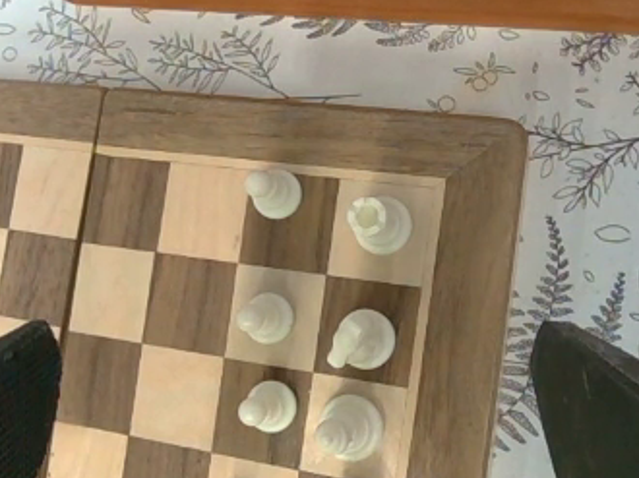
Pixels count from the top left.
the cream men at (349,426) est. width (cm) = 1.8
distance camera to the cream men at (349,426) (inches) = 9.8
